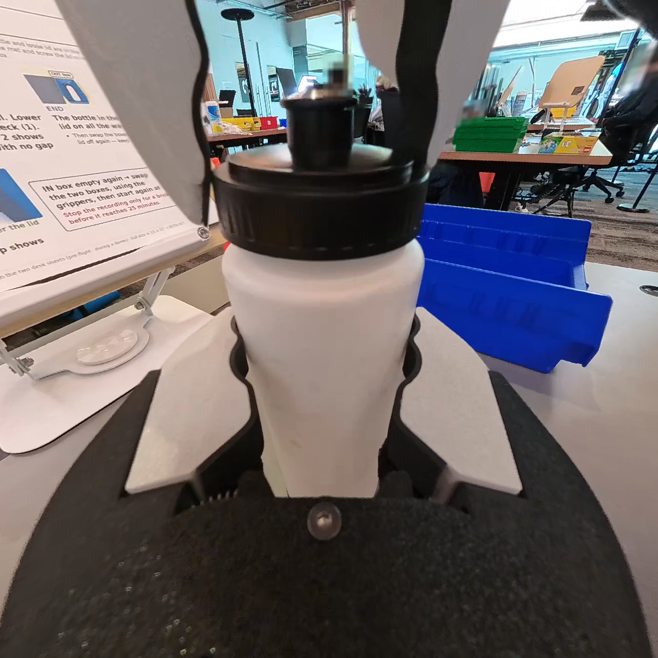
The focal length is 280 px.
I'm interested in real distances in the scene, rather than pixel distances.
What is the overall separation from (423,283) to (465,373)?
0.742 ft

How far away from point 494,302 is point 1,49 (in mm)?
447

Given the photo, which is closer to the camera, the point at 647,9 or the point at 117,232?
the point at 647,9

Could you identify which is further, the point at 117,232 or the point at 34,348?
the point at 34,348

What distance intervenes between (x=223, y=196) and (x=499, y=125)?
1.683m

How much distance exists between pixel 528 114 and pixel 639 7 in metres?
2.833

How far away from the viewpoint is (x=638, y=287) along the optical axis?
0.412 meters

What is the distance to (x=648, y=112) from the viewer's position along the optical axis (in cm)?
220.4

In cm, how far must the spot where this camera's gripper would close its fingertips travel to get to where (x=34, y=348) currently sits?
42.3

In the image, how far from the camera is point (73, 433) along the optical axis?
0.828 feet

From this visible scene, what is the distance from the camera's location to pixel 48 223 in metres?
0.208

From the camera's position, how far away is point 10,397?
28.3cm

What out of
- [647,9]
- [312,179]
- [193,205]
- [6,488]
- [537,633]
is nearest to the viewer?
[537,633]

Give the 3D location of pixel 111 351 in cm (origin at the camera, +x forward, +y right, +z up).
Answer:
(32.5, -25.6, -2.6)

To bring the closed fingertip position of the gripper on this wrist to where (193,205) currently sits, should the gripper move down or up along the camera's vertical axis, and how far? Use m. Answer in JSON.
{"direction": "up", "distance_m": 0.027}

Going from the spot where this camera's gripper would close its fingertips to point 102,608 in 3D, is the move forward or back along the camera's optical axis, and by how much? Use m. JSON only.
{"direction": "back", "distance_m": 0.104}

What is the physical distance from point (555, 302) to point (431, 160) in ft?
0.714

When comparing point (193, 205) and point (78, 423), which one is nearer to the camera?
point (193, 205)

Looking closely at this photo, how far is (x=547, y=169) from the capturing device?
1.286 metres

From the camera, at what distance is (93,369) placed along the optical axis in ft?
0.998

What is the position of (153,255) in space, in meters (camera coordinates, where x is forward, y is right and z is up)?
(0.239, -0.152, 0.063)

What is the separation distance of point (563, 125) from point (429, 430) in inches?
104.60

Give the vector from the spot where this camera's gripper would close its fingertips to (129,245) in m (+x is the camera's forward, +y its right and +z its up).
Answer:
(0.099, -0.174, 0.064)

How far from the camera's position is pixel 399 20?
0.091 metres

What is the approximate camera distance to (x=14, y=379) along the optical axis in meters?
0.304

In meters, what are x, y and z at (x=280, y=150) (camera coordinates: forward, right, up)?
(0.087, -0.015, 0.056)

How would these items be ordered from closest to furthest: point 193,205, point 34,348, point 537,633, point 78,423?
point 537,633
point 193,205
point 78,423
point 34,348
